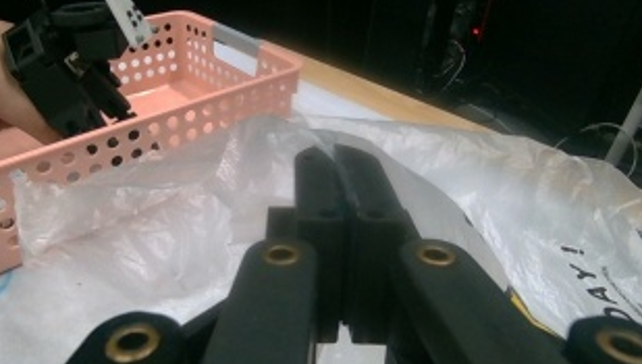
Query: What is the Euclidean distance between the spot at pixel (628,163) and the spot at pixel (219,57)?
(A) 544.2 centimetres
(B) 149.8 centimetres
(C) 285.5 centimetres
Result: B
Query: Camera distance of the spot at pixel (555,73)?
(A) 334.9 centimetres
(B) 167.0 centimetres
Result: B
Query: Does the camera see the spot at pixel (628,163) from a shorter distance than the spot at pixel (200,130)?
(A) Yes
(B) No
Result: B
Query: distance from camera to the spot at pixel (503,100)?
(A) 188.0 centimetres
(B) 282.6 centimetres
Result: A
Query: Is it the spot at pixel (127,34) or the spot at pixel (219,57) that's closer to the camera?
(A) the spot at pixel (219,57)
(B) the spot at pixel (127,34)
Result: B
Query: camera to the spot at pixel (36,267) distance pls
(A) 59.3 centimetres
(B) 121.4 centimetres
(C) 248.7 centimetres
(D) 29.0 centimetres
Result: D
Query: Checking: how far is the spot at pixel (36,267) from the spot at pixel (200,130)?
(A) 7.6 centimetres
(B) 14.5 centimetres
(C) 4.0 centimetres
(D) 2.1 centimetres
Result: B
